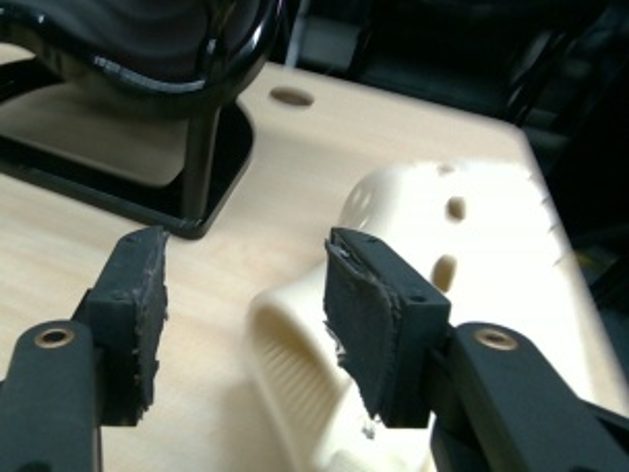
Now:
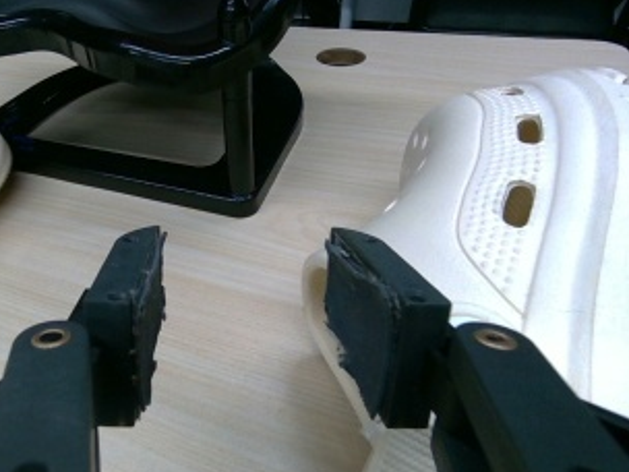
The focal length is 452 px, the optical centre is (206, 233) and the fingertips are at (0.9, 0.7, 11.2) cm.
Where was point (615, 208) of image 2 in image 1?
[519, 288]
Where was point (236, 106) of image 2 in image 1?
[201, 137]
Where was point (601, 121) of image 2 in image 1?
[509, 211]
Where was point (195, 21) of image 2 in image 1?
[172, 48]
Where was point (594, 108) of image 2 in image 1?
[505, 199]
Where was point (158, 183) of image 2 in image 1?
[108, 193]
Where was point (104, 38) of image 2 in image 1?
[81, 47]
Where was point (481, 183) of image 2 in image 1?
[416, 248]
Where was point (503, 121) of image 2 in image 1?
[436, 195]
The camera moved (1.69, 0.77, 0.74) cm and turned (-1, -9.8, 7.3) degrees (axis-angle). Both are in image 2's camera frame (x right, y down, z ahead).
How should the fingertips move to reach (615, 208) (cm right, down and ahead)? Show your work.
In image 1: (519, 288)
Lens distortion: small
With the camera's turn undone = (519, 288) rotated by (1, 9.8, -7.3) degrees = (654, 236)
Disparity in x = 654 - 615 = 39 px
Pixels from centre = 654 - 206 = 448 px
Depth = (focal length × move right - pixels from centre × move ahead) / disparity = (452 × 1.69 - 448 × 0.74) / 39 = (763.88 - 331.52) / 39 = 432.36 / 39 = 11.1 cm
Right of the camera ≈ 10.2 cm
Down from the camera ≈ -0.6 cm
Offset = (right, down, depth) - fingertips = (10.2, -0.6, 11.1) - (0.9, 0.7, 11.2) = (9.3, -1.3, -0.1) cm
Between the fingers? no
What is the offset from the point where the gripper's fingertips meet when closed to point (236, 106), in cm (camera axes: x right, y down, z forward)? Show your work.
In image 1: (201, 137)
Lens distortion: small
With the camera's turn undone = (201, 137) rotated by (1, 9.8, -7.3) degrees = (266, 124)
Disparity in x = 266 - 236 = 30 px
Pixels from centre = 266 - 206 = 60 px
Depth = (focal length × move right - pixels from centre × move ahead) / disparity = (452 × 1.69 - 60 × 0.74) / 30 = (763.88 - 44.4) / 30 = 719.48 / 30 = 24.0 cm
Right of the camera = (x - centre x) × depth / focal length = (236 - 206) × 24.0 / 452 = 1.6 cm
Down from the camera = (y - centre y) × depth / focal length = (106 - 233) × 24.0 / 452 = -6.7 cm
Offset = (right, down, depth) - fingertips = (1.6, -6.7, 24.0) - (0.9, 0.7, 11.2) = (0.7, -7.4, 12.8) cm
Between the fingers? no
